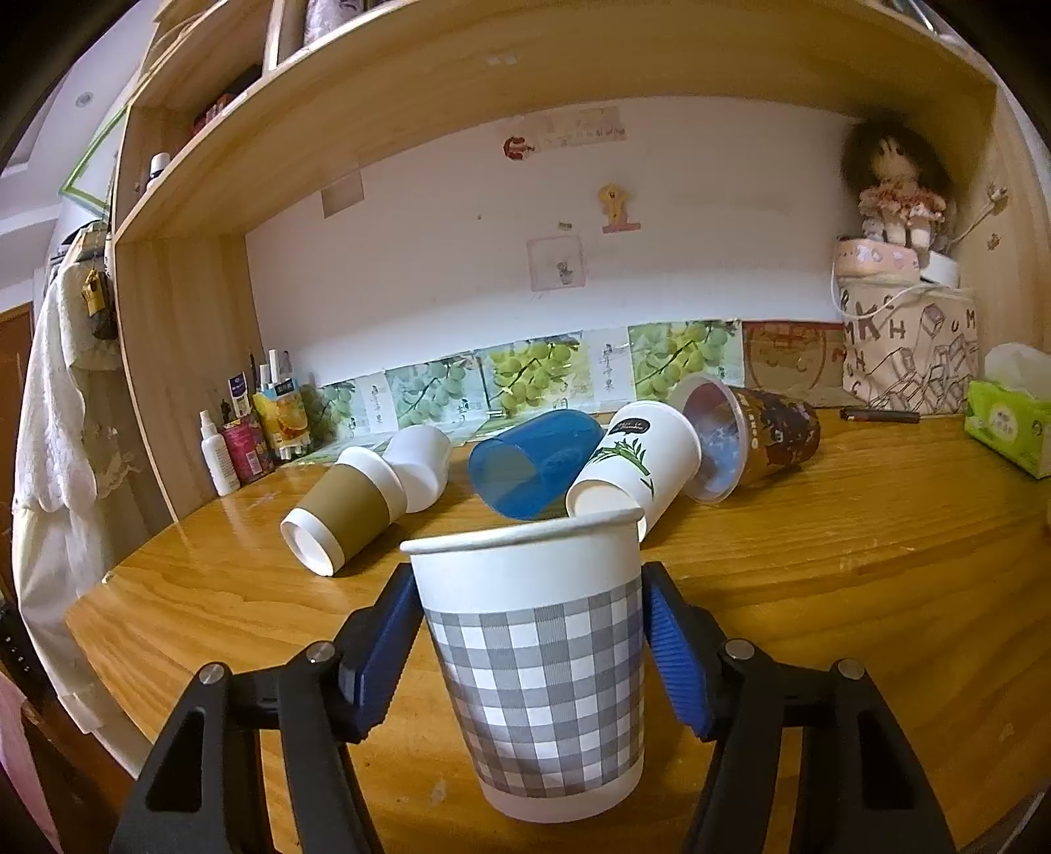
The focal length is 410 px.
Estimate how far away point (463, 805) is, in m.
0.10
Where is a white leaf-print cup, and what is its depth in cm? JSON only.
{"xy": [637, 464], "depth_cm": 22.4}
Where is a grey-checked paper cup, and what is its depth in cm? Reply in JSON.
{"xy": [538, 664], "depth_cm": 8.0}
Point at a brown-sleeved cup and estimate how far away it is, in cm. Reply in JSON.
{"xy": [341, 506], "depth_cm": 25.5}
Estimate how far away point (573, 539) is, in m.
0.09
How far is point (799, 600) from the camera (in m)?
0.16
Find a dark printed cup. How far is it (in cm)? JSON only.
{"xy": [755, 441], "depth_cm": 22.9}
